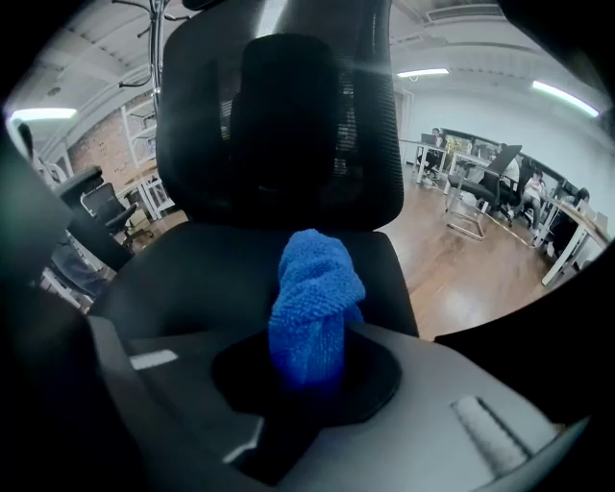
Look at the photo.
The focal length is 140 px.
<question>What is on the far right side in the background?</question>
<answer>There are people sitting at desks along a pale wall.</answer>
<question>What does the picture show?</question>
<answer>A wide-angle view of an office, with a bunched blue cloth in front of a black mesh-backed chair and people at desks in the background.</answer>
<question>Find the distance between the cloth at pixel (312, 303) and the spot at (418, 311). Report lengths in cm. A rough figure will do. Digits only.</question>
<answer>82</answer>
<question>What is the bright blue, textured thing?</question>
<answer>It looks like a bunched-up cloth or towel.</answer>
